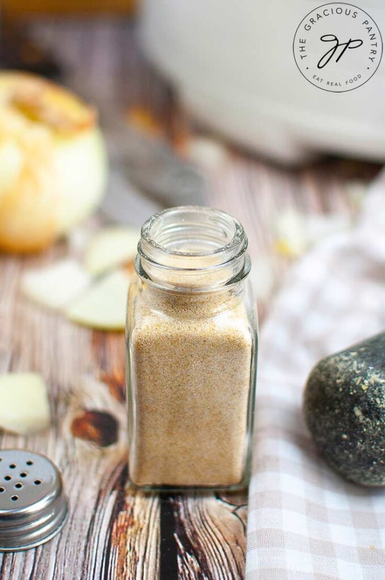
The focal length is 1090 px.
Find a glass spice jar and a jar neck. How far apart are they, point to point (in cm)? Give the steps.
Glass spice jar: pixel (191, 354), depth ≈ 37.9 cm
Jar neck: pixel (192, 251), depth ≈ 40.2 cm
Difference across the image ≈ 3.7 cm
Depth difference = 40.2 - 37.9 = 2.3 cm
Distance = √(difference across the image² + depth difference²) = √(3.7² + 2.3²) = 4.4 cm
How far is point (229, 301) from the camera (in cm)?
38.4
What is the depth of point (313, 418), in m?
0.408
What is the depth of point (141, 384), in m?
0.386
